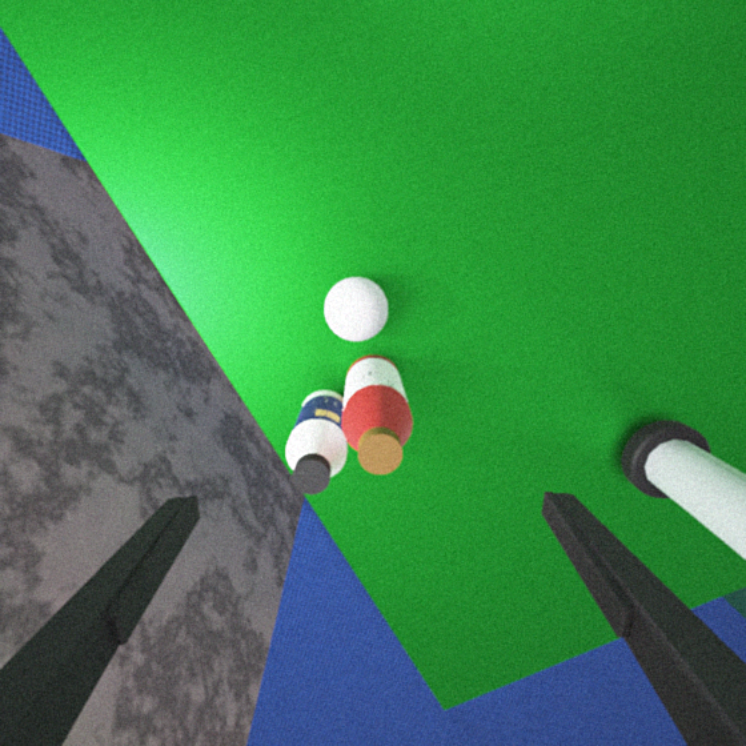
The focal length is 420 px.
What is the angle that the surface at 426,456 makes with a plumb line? Approximately 90°.
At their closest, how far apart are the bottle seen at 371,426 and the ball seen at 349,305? Approximately 2.3 centimeters.
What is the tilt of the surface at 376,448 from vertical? Approximately 90°.
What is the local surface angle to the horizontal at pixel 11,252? Approximately 90°.
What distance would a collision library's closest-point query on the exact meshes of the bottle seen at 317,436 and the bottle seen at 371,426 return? Approximately 1.0 centimeters.
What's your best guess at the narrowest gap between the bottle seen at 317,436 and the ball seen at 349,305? Approximately 6.6 centimeters.
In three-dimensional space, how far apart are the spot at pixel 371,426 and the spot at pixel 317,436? Approximately 7.1 centimeters.
